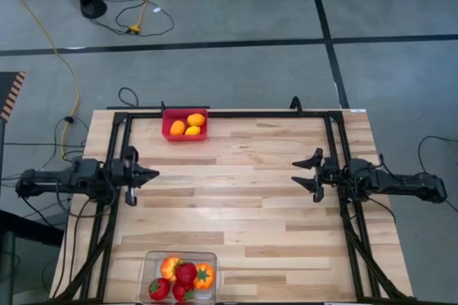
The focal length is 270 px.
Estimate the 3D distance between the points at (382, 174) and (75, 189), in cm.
96.9
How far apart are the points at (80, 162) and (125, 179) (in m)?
0.129
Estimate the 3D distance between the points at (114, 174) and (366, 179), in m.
0.755
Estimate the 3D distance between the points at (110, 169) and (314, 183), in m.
0.631
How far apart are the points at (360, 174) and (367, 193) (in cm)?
16.3
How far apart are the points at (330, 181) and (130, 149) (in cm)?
64.6
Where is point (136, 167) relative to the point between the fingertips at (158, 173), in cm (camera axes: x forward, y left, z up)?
-1.6, 6.1, 2.0
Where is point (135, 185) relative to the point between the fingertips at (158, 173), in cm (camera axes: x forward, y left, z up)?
-3.2, 6.2, -3.4
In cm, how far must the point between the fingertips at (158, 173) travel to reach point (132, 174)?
7.9
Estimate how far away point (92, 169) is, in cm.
74.9
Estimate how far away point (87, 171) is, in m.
0.746
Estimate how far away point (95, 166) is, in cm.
75.9
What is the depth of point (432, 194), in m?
0.872
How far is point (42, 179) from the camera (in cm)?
84.5
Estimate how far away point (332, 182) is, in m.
0.869
